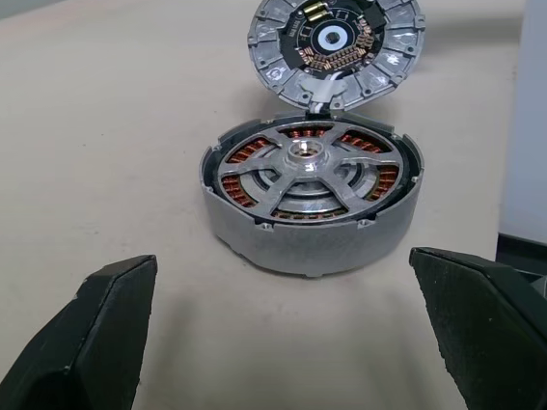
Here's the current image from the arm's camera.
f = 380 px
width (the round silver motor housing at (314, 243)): 8.0 centimeters
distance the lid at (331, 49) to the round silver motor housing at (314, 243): 11.4 centimeters
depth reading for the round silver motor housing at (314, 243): 13.3 centimeters
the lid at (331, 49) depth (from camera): 19.2 centimeters
